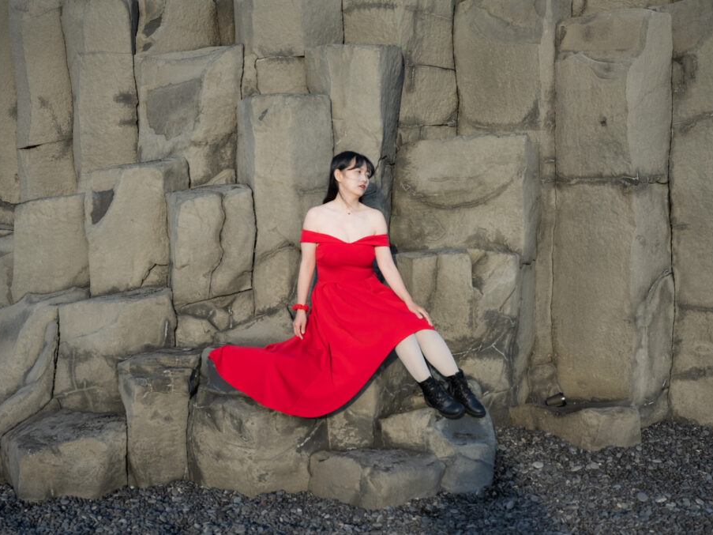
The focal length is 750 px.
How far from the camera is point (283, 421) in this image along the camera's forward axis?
4.35 meters

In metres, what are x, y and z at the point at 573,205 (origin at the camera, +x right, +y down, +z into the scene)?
(1.54, -0.44, 5.30)

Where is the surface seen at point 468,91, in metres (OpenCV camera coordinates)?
(0.86, -1.35, 5.74)

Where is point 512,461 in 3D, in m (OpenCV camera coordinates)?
(1.00, 1.24, 4.78)

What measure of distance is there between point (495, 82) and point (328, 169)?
1443 mm

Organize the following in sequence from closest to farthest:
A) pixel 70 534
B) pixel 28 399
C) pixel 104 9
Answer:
pixel 70 534 < pixel 28 399 < pixel 104 9

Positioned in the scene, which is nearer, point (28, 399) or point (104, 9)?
point (28, 399)

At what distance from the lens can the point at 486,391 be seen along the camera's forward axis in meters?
5.25

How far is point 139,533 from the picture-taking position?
3.93m

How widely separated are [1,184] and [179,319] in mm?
2677

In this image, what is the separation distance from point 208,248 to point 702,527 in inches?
132

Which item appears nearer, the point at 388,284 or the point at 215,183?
the point at 388,284

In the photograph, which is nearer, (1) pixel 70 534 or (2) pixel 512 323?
(1) pixel 70 534

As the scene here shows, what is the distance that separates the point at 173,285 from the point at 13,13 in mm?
2925

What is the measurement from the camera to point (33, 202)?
5204 mm

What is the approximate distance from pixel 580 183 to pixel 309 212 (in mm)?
2002

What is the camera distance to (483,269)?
204 inches

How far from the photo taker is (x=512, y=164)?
5160 millimetres

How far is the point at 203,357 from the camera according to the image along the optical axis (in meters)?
4.69

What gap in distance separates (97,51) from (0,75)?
4.18ft

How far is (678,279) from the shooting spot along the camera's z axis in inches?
209

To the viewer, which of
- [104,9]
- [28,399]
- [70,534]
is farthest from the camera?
[104,9]

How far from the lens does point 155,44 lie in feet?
19.0
